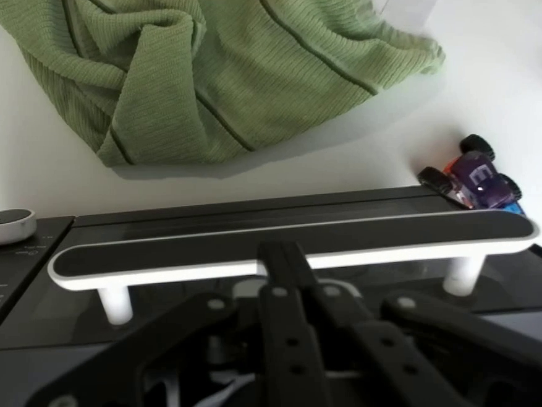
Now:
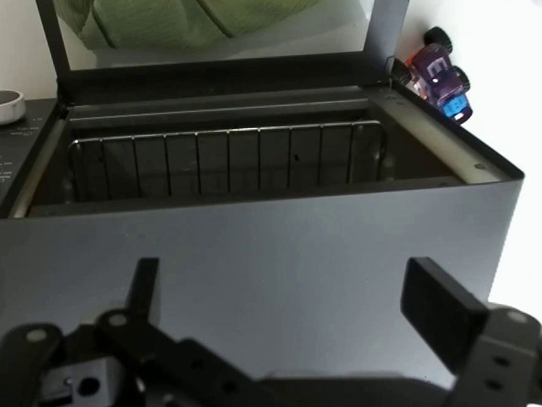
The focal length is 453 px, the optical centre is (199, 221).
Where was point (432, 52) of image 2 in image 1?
[473, 159]
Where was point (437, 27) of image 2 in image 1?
[474, 135]
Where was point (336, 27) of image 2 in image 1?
[361, 136]
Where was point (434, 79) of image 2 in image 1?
[479, 187]
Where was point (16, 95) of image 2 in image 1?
[28, 213]
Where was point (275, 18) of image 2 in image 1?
[297, 131]
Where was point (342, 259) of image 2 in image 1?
out of view
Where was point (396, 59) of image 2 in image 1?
[430, 168]
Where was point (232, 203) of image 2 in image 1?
hidden
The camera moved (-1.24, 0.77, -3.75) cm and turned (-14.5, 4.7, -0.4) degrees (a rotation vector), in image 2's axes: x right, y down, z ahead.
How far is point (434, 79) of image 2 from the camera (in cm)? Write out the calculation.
Match in image 1: (479, 187)
Lens distortion: small
Corrected for the turn = (479, 187) rotated by (14.5, -4.7, 0.4) degrees = (443, 73)
Shift in x = 443 - 434 = 9 px, too small to triangulate
Depth by eye ~ 38.0 cm
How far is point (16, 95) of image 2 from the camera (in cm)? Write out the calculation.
Match in image 1: (28, 213)
Lens distortion: small
Corrected for the turn = (28, 213) rotated by (14.5, -4.7, 0.4) degrees = (-23, 91)
Shift in x = -23 - 16 = -39 px
Pixels from centre = -23 - 199 = -222 px
Depth = (focal length * move right - pixels from centre * move ahead) / shift = (453 * (-1.24) - (-222) * (-3.75)) / (-39) = (-561.72 - 832.5) / (-39) = -1394.22 / (-39) = 35.7 cm
